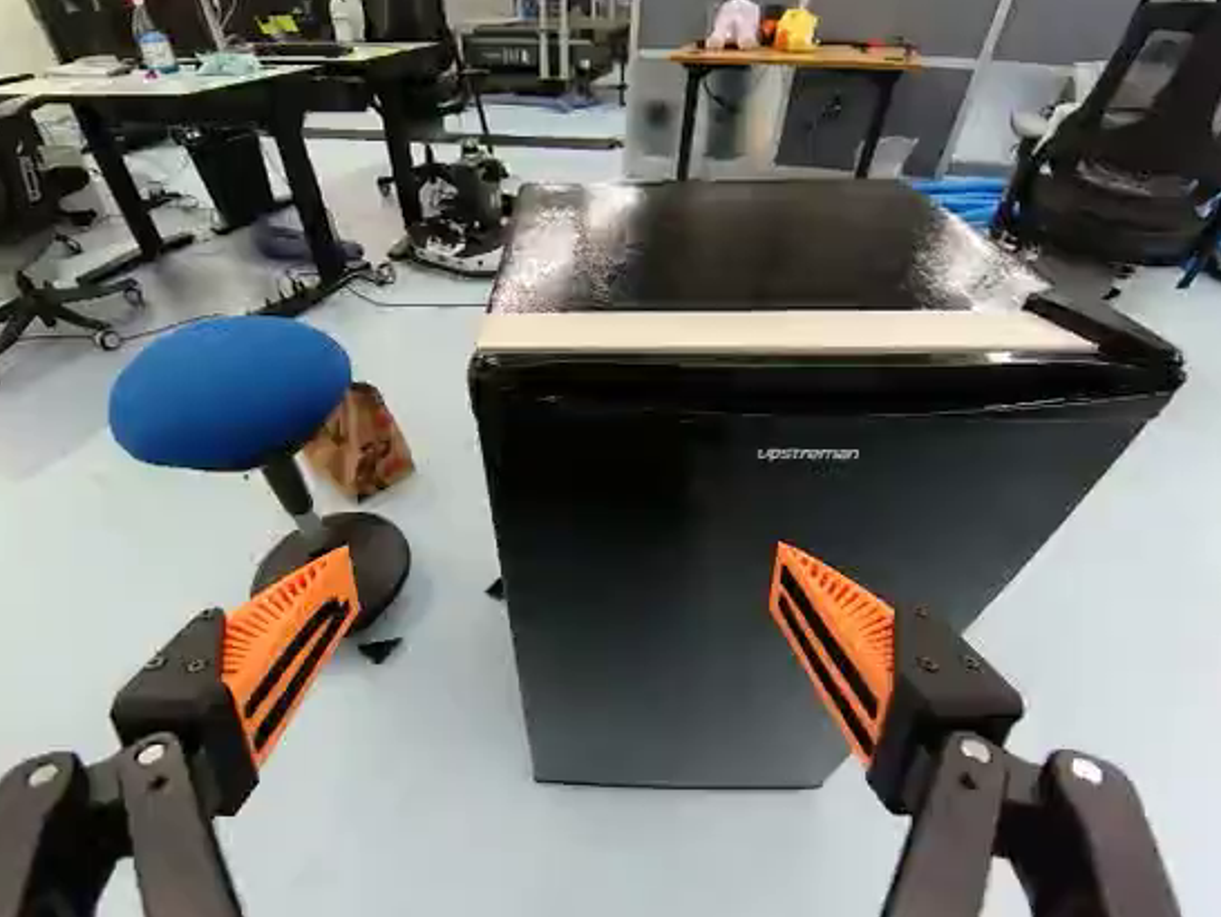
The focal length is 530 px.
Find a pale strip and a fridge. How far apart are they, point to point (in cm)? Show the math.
Pale strip: pixel (781, 334), depth ~ 37.6 cm
Fridge: pixel (683, 477), depth ~ 39.5 cm
Gap in the image plane ~ 12.1 cm
Depth gap = 39.5 - 37.6 = 1.9 cm
Straight-line distance = sqrt(gap in the image plane**2 + depth gap**2) = sqrt(12.1**2 + 1.9**2) = 12.2 cm
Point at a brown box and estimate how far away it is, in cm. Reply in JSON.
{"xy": [361, 443], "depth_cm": 125.0}
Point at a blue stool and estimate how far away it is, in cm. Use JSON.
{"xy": [231, 392], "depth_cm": 68.5}
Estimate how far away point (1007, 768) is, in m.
0.104
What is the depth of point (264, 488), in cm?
140.2
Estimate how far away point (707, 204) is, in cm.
57.2
